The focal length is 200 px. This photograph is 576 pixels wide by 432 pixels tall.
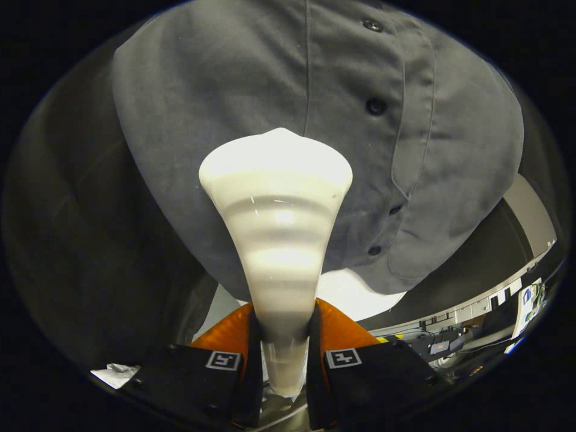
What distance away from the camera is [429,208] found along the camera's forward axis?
0.15m

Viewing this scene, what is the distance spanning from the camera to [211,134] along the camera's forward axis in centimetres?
10.7

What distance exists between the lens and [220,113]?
0.327 ft

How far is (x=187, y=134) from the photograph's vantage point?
0.346ft

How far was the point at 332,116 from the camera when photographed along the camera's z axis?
102 mm

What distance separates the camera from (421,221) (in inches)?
6.00

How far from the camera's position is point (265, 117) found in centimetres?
10.3

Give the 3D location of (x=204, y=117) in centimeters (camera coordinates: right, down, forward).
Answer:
(-5.2, -7.1, 10.1)

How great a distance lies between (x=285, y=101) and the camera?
97 millimetres

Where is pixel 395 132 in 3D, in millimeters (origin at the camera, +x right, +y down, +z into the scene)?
(73, -66, 107)
